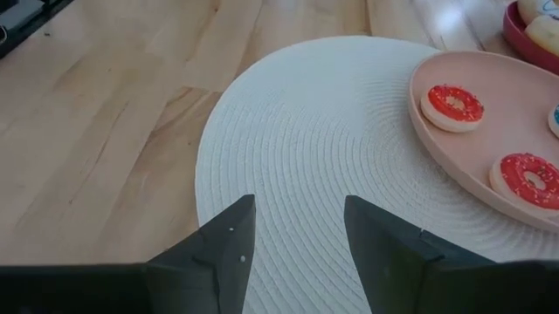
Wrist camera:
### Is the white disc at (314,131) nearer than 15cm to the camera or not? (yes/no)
no

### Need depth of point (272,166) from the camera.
20.2cm

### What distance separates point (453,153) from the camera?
22.5cm

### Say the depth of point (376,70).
28.9cm

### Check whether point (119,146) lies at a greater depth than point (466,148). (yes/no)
no

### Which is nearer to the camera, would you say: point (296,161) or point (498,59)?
point (296,161)

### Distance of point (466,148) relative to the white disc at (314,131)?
12.6cm

